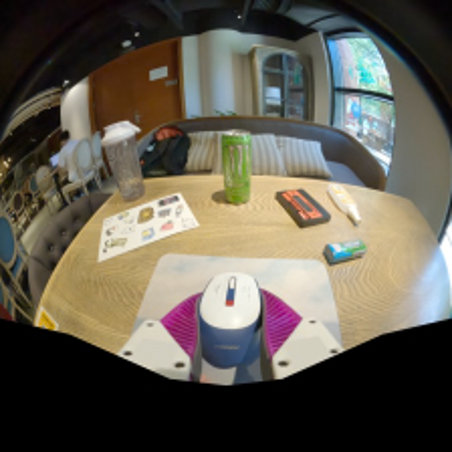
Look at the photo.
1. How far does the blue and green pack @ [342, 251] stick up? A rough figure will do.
It's 2 cm tall.
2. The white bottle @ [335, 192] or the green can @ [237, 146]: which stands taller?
It's the green can.
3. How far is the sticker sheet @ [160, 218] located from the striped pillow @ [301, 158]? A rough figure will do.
Just about 102 cm.
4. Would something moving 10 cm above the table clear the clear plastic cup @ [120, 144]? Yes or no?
no
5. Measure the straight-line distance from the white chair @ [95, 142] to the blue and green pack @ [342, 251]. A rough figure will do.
It comes to 355 cm.
